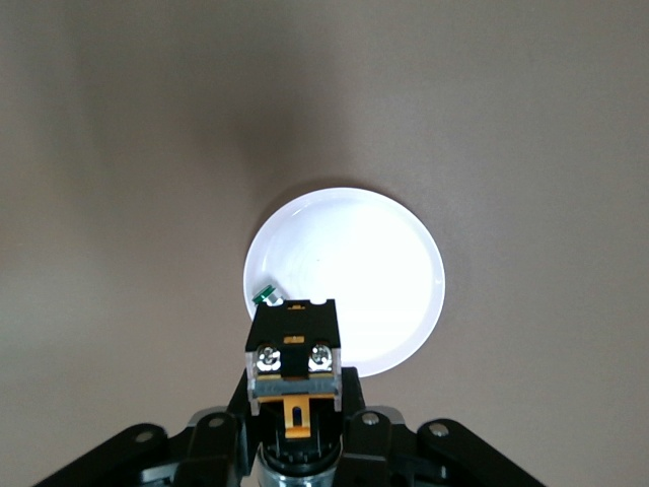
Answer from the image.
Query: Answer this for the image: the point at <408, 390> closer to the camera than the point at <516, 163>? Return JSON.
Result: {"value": false}
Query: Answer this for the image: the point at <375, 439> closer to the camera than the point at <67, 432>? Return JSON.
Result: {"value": true}
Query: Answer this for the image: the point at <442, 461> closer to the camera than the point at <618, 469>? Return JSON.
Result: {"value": true}
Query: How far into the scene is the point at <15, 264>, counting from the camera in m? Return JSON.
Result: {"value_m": 0.393}
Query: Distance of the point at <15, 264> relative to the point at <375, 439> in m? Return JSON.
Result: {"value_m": 0.437}
